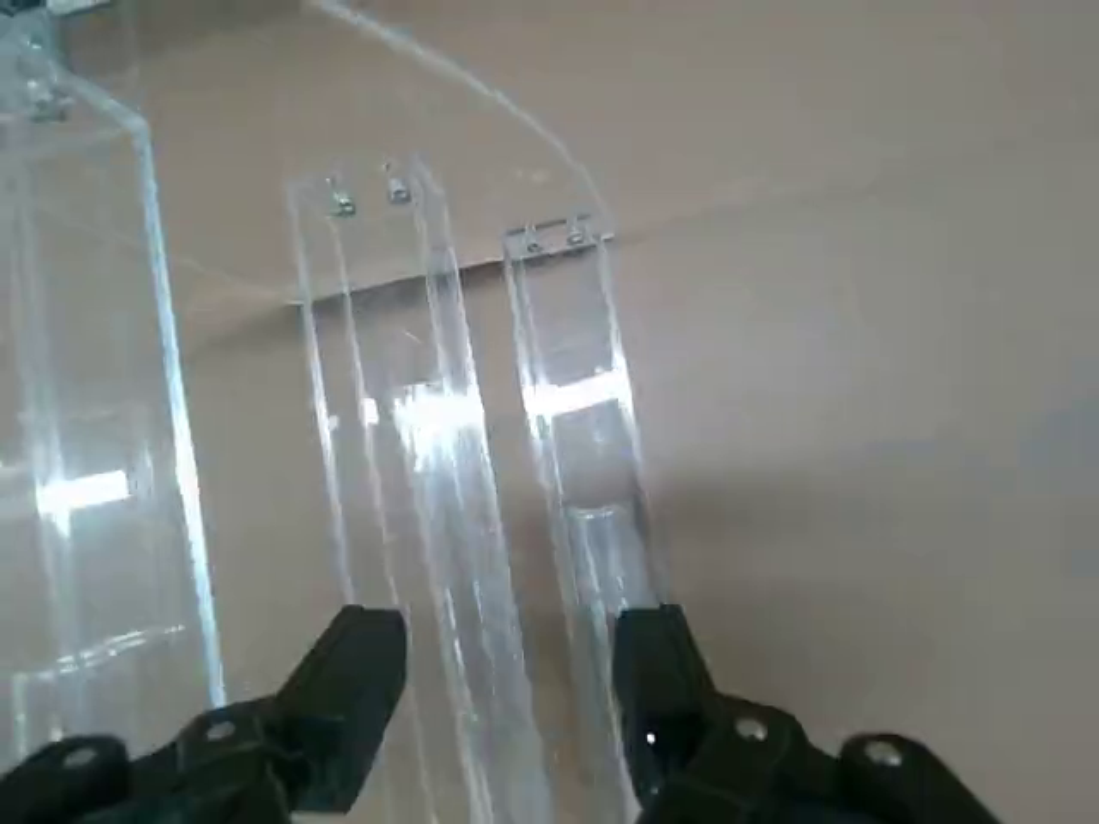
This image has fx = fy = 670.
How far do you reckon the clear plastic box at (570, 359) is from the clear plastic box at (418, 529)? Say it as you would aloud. four inches
